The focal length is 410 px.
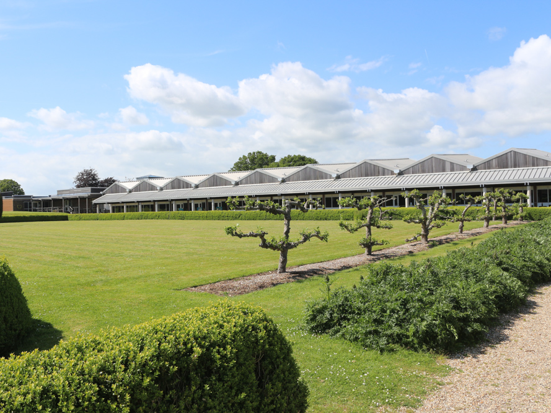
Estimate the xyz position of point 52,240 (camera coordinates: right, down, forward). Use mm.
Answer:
(-14602, 2233, 26172)

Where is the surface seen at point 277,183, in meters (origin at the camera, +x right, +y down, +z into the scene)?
(0.35, -3.37, 59.78)

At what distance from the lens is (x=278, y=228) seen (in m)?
32.6

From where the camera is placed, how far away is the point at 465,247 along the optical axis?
42.2 ft

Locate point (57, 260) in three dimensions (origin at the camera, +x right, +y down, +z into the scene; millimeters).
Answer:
(-9524, 2355, 17464)

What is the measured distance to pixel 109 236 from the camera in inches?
1133

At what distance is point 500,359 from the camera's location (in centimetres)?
643

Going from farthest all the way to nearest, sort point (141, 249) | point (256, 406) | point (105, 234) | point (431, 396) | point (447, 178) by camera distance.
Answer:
point (447, 178) → point (105, 234) → point (141, 249) → point (431, 396) → point (256, 406)

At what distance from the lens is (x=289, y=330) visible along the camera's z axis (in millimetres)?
7715

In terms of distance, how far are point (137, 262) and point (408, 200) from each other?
3600 centimetres

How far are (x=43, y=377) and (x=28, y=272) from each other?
13.7 m

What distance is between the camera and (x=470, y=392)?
534 centimetres

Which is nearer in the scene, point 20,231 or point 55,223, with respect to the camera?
point 20,231

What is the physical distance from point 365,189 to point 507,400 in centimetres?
4456

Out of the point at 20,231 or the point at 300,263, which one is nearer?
the point at 300,263

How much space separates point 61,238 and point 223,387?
27.8 metres

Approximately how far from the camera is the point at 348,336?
23.4ft

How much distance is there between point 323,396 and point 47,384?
3.42m

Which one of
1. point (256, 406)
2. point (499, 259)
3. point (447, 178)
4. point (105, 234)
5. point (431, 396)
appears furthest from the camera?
point (447, 178)

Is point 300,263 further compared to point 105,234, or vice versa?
point 105,234

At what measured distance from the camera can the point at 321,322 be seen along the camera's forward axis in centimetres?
770

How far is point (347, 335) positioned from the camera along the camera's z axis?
715 cm

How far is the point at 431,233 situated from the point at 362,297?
58.7 feet
